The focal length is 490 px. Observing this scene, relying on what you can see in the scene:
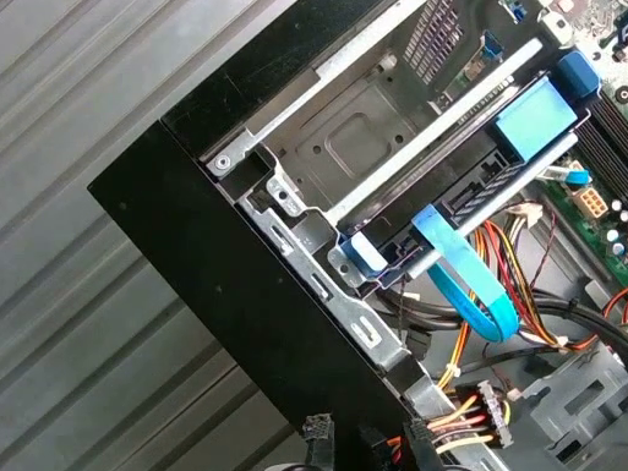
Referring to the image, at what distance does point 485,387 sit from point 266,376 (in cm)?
8.1

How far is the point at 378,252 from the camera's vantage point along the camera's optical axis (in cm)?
19.0

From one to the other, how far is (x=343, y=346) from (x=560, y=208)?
0.781ft

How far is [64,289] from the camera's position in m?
0.35

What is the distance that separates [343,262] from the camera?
0.19m

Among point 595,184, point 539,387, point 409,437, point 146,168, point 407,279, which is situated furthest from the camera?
point 595,184

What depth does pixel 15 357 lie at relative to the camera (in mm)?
351

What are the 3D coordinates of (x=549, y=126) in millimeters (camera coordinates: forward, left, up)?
(185, -91, 42)

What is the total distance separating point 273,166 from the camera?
179 mm

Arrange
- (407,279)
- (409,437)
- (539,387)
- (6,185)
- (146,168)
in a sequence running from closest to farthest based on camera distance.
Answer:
(409,437)
(146,168)
(407,279)
(539,387)
(6,185)

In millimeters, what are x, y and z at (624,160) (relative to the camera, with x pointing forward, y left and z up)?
(322, -211, 51)

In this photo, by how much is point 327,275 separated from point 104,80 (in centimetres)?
26.3

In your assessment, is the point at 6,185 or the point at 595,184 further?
the point at 6,185

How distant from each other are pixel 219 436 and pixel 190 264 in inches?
8.92

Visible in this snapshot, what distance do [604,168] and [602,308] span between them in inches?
3.73

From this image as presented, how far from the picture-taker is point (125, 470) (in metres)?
0.35

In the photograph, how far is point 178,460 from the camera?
1.149ft

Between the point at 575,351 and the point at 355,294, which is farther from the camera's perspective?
the point at 575,351

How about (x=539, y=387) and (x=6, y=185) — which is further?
(x=6, y=185)

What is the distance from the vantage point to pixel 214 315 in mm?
171

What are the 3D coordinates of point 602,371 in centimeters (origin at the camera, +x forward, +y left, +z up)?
(28.3, -17.5, -8.2)

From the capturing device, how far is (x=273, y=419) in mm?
349

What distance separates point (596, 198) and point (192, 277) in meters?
0.28
